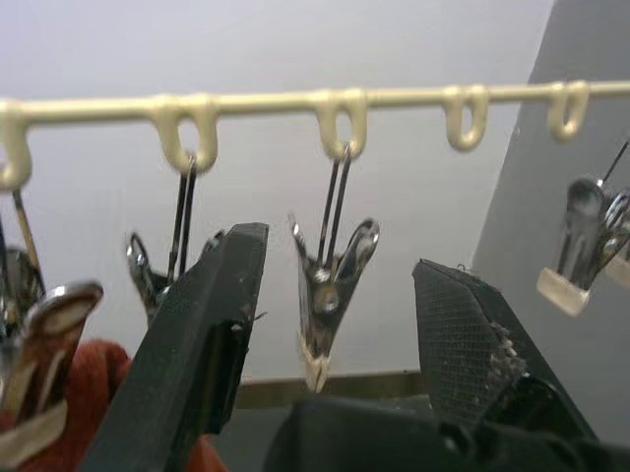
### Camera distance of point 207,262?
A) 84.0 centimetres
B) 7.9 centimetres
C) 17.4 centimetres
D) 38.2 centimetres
B) 7.9 centimetres

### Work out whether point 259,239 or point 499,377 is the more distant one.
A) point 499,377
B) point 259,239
B) point 259,239

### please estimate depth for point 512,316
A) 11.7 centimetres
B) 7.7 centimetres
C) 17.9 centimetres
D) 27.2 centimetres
B) 7.7 centimetres

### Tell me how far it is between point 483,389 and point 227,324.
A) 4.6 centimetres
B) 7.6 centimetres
A) 4.6 centimetres

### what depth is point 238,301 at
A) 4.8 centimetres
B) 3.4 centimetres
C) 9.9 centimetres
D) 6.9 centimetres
D) 6.9 centimetres

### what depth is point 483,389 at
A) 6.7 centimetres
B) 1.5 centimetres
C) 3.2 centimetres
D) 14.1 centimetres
A) 6.7 centimetres

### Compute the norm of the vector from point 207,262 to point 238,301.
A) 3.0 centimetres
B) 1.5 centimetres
B) 1.5 centimetres

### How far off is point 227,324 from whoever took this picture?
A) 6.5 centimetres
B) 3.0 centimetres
A) 6.5 centimetres

